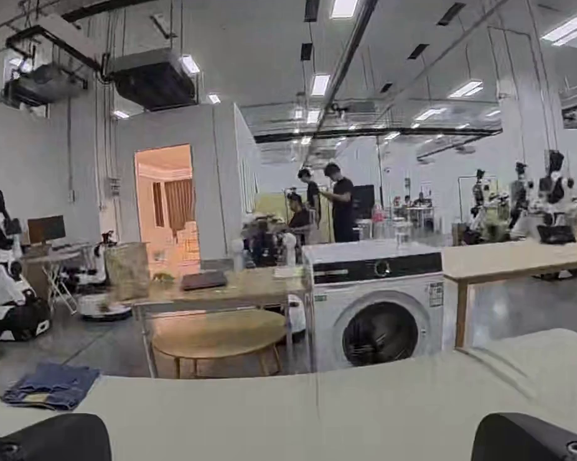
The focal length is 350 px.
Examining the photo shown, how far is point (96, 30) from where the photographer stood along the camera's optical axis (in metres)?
4.96

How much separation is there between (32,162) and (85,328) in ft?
10.48

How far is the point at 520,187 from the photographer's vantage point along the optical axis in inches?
184.04

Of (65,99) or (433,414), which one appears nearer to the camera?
(433,414)

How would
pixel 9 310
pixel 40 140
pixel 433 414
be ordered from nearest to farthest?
pixel 433 414 → pixel 9 310 → pixel 40 140

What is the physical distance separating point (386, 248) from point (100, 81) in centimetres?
593.8

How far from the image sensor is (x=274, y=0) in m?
6.04

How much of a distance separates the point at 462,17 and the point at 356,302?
317.62 inches

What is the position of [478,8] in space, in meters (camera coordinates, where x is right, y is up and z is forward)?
(4.029, 4.785, 5.909)

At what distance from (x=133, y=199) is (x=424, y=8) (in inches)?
279.78

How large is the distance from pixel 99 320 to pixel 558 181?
5524mm

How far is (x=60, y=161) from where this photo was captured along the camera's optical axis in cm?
529.3

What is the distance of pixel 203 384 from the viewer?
3.267ft

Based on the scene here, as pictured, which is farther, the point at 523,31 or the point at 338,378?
the point at 523,31

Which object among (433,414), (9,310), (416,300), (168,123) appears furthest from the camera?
(168,123)

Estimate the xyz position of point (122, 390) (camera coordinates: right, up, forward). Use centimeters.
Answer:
(-51.0, -48.6, 93.5)

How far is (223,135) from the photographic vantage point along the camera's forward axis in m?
6.26

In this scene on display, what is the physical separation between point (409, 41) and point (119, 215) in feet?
25.93

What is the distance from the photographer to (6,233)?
282.7 cm

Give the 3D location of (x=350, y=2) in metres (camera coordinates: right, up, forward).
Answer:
(0.725, 2.679, 3.579)

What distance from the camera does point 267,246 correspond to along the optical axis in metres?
2.83

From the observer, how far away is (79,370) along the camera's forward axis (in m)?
0.98

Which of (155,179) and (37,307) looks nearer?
(37,307)
